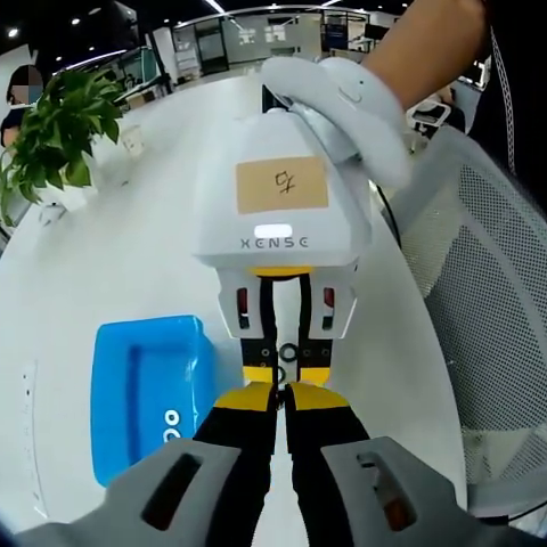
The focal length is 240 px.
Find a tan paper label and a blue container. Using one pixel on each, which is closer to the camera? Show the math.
Tan paper label: at (286, 182), depth ≈ 6.3 cm
Blue container: at (154, 393), depth ≈ 20.0 cm
Comparison: 6.3 < 20.0
Closer: tan paper label
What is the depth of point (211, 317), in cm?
24.8
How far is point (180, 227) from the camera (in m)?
0.33
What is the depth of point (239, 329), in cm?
14.9
